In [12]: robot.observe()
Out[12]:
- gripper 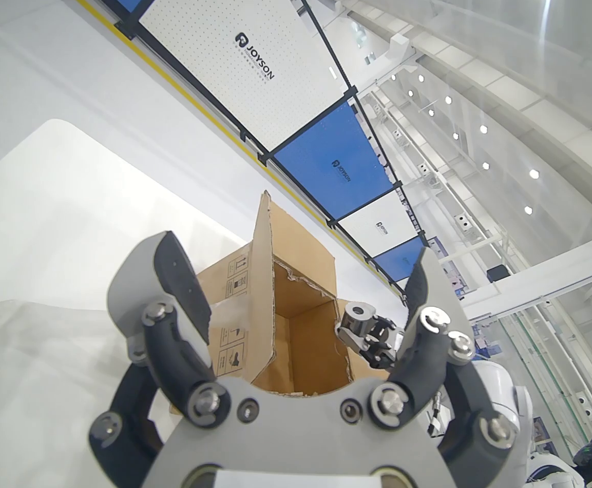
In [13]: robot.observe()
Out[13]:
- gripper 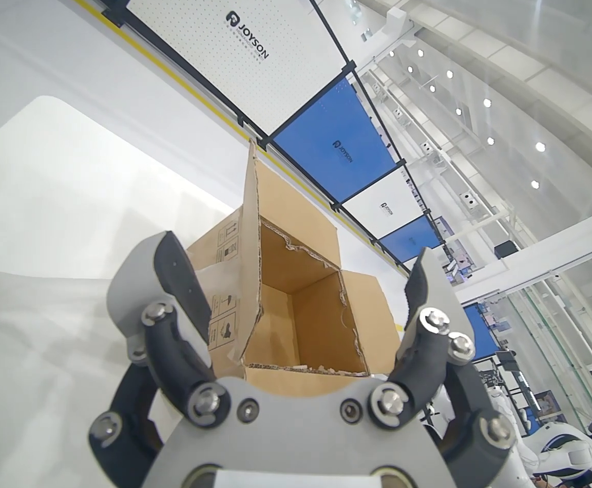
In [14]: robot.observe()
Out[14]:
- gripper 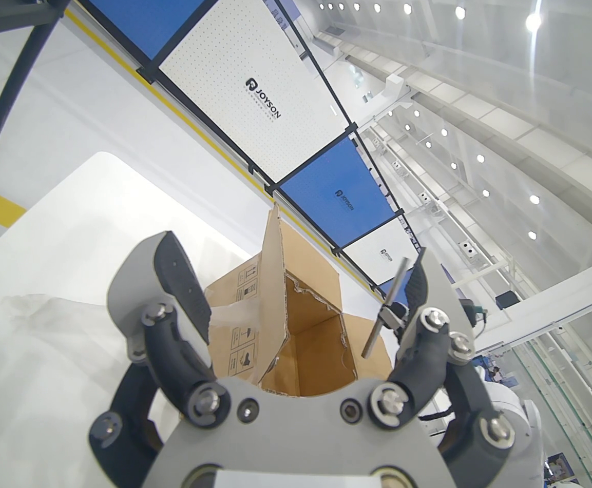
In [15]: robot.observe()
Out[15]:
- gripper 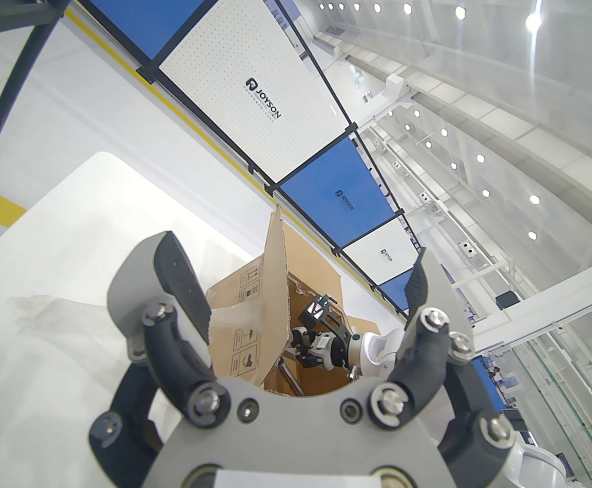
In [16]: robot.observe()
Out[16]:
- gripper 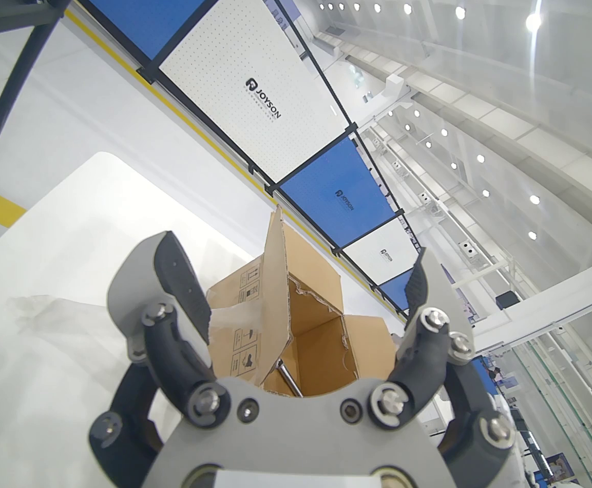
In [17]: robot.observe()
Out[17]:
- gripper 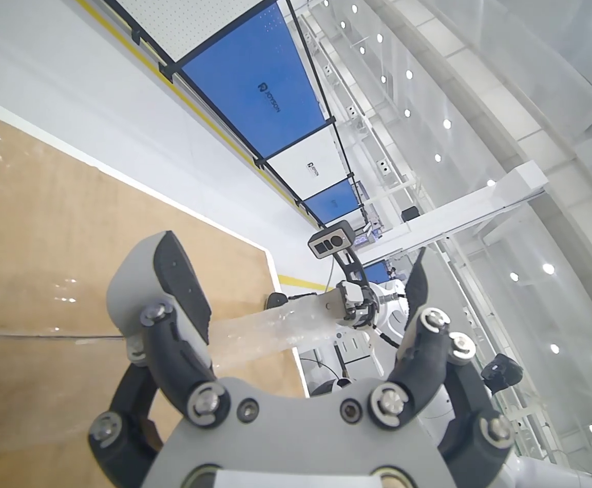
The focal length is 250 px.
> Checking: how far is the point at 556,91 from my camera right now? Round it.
11 feet
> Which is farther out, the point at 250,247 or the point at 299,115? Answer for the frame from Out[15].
the point at 299,115
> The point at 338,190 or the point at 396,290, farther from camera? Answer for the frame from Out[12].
the point at 396,290
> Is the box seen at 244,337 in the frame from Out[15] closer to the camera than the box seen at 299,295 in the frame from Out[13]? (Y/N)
Y
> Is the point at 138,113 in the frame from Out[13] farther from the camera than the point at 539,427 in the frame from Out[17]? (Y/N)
N
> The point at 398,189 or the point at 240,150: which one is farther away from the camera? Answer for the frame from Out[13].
the point at 398,189
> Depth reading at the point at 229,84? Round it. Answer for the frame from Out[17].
7 feet
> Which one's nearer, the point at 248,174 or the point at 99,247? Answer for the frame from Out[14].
the point at 99,247
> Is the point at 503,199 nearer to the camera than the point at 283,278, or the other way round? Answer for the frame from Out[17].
the point at 283,278
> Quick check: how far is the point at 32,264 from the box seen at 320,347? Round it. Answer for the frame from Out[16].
2 feet
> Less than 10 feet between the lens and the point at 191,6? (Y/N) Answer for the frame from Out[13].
Y
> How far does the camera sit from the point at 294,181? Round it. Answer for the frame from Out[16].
9 feet
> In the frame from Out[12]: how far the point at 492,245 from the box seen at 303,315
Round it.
22 feet
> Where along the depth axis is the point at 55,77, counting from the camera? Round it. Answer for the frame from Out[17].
3 feet
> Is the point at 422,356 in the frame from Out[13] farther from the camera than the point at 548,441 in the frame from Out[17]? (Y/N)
N
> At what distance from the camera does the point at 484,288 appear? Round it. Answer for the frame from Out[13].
16 feet
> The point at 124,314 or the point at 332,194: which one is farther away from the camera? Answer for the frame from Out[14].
the point at 332,194
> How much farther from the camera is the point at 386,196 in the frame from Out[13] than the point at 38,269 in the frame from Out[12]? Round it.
10 feet
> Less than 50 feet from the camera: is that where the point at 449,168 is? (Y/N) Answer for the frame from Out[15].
Y
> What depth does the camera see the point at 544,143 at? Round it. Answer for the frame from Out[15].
15 feet
